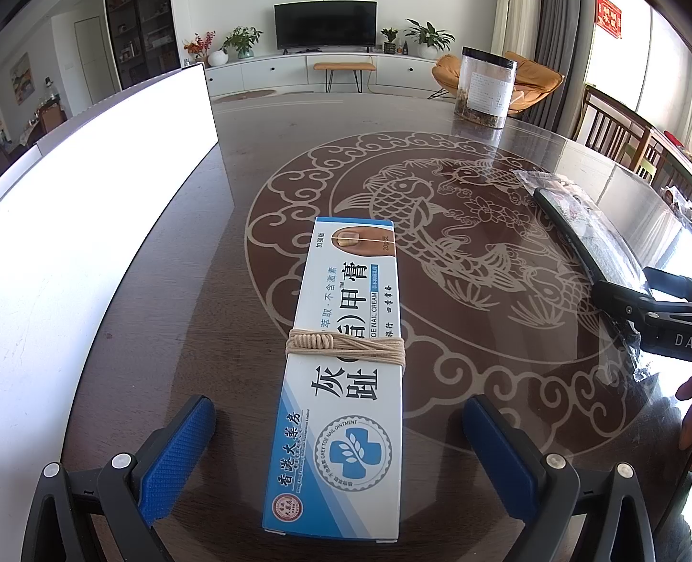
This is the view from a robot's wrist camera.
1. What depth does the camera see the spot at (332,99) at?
41.3 cm, roughly.
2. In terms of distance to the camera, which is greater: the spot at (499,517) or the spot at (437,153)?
the spot at (437,153)
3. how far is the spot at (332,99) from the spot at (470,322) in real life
roughly 42.2 cm
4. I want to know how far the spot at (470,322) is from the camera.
14.1 cm or so.
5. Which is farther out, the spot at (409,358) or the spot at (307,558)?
The spot at (409,358), it's more distant.
